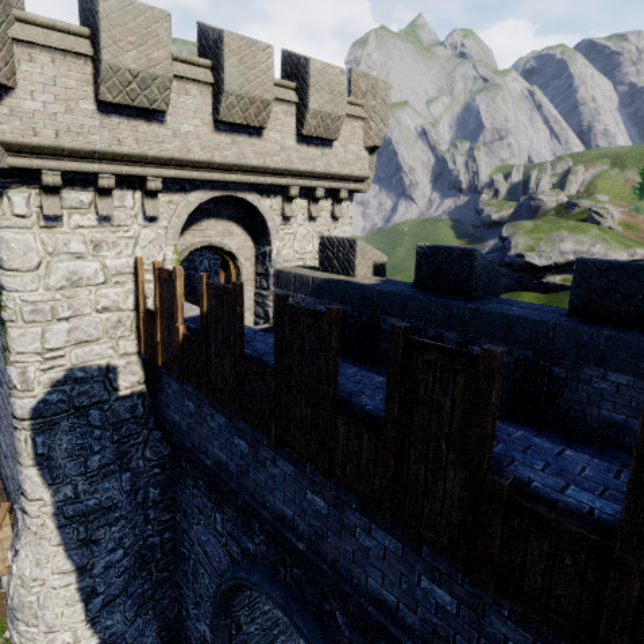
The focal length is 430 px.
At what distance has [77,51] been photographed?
719cm

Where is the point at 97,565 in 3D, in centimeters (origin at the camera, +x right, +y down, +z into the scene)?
(-514, 550, 989)

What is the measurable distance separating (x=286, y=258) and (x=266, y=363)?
248 inches

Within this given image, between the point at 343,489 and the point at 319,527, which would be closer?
the point at 343,489

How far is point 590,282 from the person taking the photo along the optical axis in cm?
724

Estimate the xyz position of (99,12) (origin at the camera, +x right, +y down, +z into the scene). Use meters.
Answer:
(-3.93, -5.45, 6.94)

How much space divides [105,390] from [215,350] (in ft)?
13.1

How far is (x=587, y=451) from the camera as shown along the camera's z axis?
671 centimetres

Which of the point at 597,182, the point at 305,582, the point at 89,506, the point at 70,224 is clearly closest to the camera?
the point at 305,582

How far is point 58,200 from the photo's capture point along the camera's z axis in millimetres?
7897

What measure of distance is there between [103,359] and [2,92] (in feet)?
17.9

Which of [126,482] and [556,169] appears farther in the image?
[556,169]

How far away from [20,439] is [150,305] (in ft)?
12.4

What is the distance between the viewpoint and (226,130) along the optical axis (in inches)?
381

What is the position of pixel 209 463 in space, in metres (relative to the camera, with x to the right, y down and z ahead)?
(-2.19, 2.70, 8.38)

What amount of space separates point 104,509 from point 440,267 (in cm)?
924

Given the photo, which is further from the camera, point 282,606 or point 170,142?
point 170,142

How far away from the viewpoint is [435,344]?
4.20 meters

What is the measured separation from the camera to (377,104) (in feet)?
41.5

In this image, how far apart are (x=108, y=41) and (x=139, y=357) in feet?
21.3

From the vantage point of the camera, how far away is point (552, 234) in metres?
46.9

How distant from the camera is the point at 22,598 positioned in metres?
9.34

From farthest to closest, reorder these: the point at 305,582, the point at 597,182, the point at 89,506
the point at 597,182, the point at 89,506, the point at 305,582
